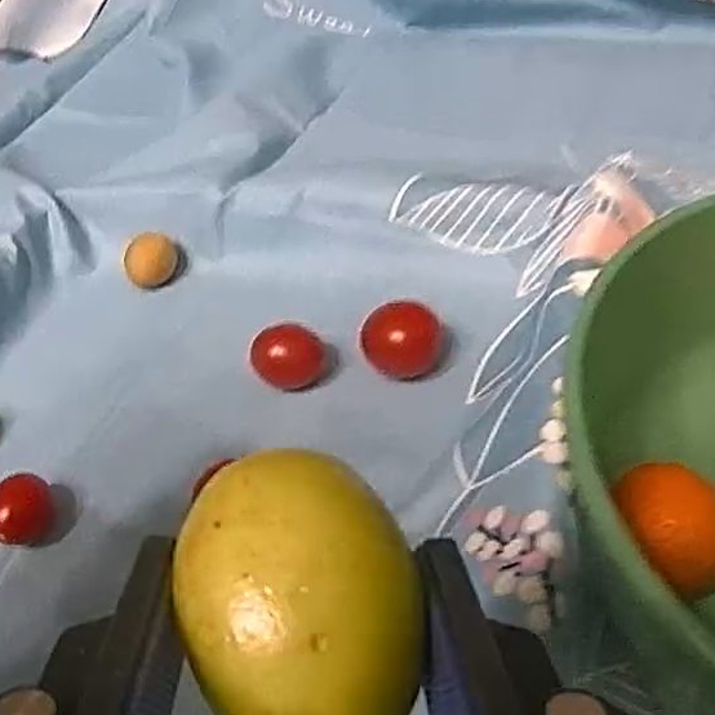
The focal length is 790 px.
**Pulled directly away from the camera, would the yellow-green fruit at <300, 611> lead the way ahead of the small orange at <673, 511>?
A) yes
B) no**
B) no

**If this photo were mirrored by mistake, on which side of the small orange at <673, 511> would the red tomato at <400, 337> appear, right or left?
A) left
B) right**
B) right

**From the camera's view, which way should the small orange at <673, 511> be slid if it is meant to get closer to the yellow-green fruit at <300, 611> sideways: right or left?
A) left
B) right**
A) left

**A time-of-flight sensor at the camera times light round trips. Which gives the longer round trip: the small orange at <673, 511> or the yellow-green fruit at <300, 611>?
A) the yellow-green fruit
B) the small orange**
B) the small orange

**If you spun the picture half a turn, which of the yellow-green fruit at <300, 611> or the red tomato at <400, 337> would sit lower in the frame?
A) the red tomato
B) the yellow-green fruit**
A) the red tomato

